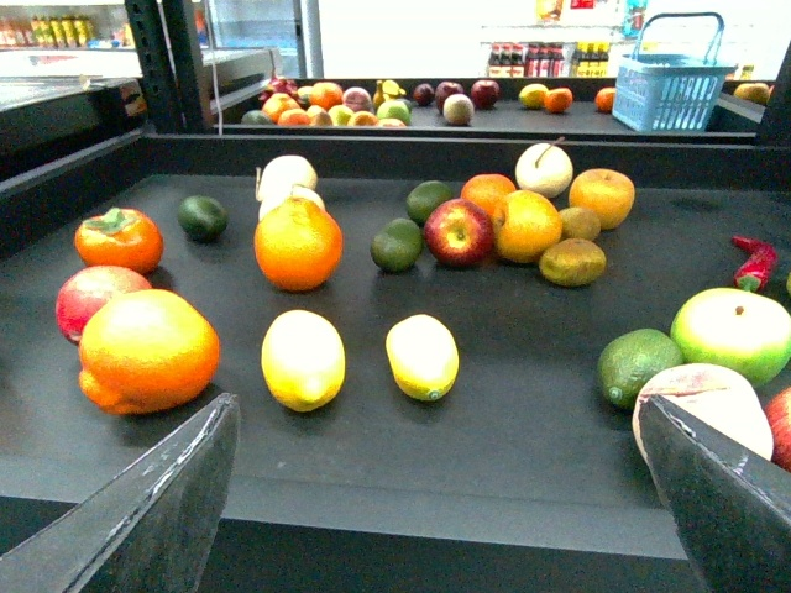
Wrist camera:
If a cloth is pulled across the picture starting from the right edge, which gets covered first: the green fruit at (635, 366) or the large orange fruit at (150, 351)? The green fruit.
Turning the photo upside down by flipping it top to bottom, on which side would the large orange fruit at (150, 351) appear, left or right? Left.
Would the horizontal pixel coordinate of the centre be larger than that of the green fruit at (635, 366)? No.
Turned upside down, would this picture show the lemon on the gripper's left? No.
